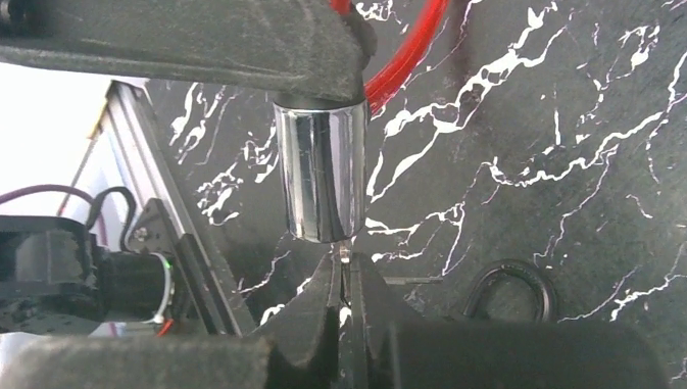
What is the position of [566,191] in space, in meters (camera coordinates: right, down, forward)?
(0.105, -0.001, 0.206)

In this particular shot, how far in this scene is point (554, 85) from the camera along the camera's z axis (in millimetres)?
218

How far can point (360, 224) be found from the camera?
134mm

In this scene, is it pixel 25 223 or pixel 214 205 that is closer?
pixel 25 223

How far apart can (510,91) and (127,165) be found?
1.537 ft

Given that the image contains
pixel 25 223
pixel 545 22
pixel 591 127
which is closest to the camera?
pixel 591 127

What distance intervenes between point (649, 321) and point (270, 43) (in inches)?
7.19

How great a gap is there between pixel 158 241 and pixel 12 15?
386 mm

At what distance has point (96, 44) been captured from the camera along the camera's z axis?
96 mm

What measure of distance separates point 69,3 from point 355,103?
0.065m

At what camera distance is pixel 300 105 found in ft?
0.363

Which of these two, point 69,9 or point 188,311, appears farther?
point 188,311

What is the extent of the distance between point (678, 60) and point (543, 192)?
0.078 meters

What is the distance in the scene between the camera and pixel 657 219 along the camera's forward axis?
0.180 metres

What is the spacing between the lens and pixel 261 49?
0.324 ft

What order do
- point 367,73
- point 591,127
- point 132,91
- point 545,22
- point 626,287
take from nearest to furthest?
point 626,287, point 591,127, point 545,22, point 367,73, point 132,91

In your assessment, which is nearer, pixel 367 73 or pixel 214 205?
pixel 367 73

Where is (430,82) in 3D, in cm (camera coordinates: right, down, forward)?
(5.3, -6.8, 26.9)

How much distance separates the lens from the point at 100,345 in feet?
0.115

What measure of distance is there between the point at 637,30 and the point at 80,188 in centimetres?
67.3

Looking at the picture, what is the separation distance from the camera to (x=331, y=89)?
0.337 ft

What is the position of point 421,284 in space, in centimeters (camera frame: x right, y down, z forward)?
(4.4, 5.1, 24.9)

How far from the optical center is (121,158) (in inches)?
21.97
